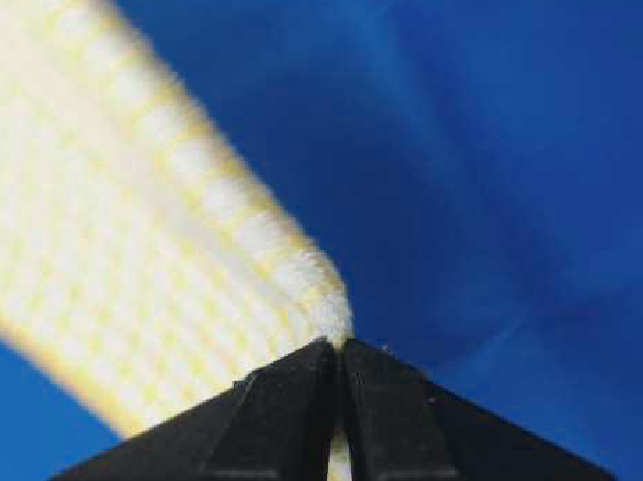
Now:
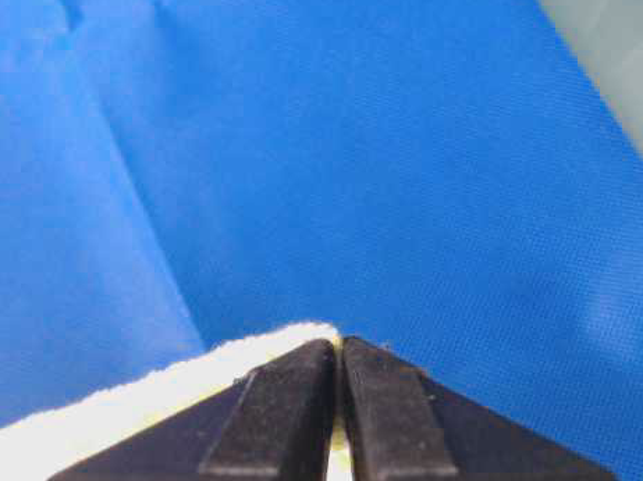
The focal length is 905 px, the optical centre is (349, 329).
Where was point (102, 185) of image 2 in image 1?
out of view
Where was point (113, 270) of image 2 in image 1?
out of view
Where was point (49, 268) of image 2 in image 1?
out of view
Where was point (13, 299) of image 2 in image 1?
out of view
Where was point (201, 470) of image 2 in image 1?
on the gripper
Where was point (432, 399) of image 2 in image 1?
on the gripper
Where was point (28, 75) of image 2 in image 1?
out of view
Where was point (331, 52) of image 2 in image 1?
out of view
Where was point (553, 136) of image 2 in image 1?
out of view
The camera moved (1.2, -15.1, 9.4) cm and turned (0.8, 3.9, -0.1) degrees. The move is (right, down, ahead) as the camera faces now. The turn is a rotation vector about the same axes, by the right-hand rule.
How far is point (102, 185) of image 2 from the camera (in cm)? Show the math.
In image 1: out of view, so can't triangulate
Depth: about 29.0 cm
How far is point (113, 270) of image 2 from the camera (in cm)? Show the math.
In image 1: out of view, so can't triangulate
Depth: about 27.9 cm
